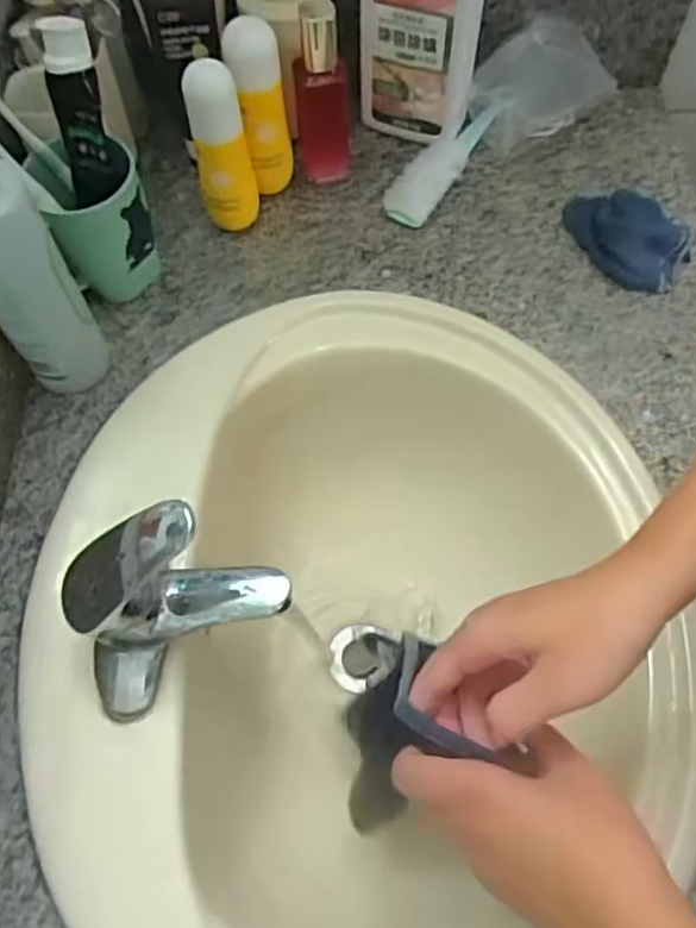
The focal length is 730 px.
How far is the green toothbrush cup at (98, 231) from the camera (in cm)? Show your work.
Opposite edges: (27, 158), (137, 296)
Physical span: about 14.1 cm
Span in pixels = sqrt((137 - 27)^2 + (296 - 158)^2) = 176 px
Distance = focal length * physical span / span in pixels = 730 * 14.1 / 176 = 58.5 cm
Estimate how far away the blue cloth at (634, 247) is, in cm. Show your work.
Opposite edges: (565, 229), (688, 229)
Physical span: about 10.7 cm
Span in pixels = 688 - 565 = 123 px
Distance = focal length * physical span / span in pixels = 730 * 10.7 / 123 = 63.5 cm
